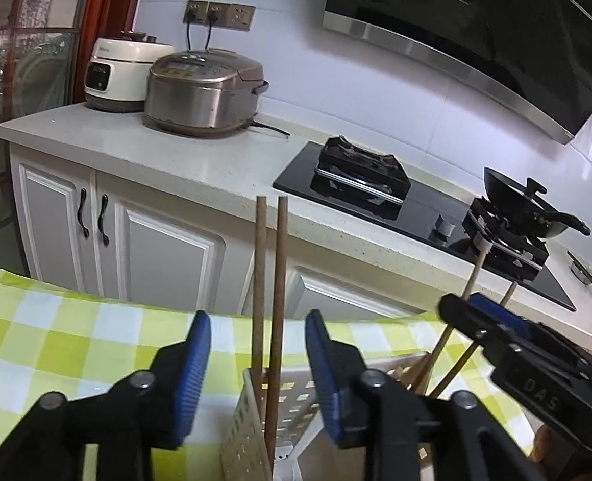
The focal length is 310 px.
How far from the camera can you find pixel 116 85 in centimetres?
69.2

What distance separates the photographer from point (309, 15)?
2.665 feet

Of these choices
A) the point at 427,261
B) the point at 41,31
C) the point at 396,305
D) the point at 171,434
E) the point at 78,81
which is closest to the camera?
the point at 171,434

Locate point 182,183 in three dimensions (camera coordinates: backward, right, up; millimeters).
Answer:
(-496, -187, 96)

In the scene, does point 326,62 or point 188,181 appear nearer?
point 188,181

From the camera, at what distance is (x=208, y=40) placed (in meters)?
0.89

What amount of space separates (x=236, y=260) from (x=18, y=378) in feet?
1.39

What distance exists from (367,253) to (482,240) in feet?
0.91

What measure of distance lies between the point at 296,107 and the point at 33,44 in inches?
37.34

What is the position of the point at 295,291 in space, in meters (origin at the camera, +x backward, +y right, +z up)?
(-0.584, -0.001, -0.095)

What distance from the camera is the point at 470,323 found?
0.519 feet

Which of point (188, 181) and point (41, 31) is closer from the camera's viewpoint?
point (188, 181)

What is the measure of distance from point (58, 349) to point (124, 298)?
0.49m

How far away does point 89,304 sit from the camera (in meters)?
0.32

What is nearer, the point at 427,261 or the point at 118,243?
the point at 427,261

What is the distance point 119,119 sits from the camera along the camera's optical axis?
0.71 meters

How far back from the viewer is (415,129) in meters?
0.93

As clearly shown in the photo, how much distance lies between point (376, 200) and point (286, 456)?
512mm

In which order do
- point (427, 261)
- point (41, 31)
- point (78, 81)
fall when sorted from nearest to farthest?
point (427, 261)
point (41, 31)
point (78, 81)

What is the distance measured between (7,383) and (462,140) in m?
1.21

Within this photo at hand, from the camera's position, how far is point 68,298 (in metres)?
0.32

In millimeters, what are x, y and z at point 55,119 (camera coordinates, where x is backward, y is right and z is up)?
(-617, -634, 332)

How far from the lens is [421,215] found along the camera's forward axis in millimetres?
656
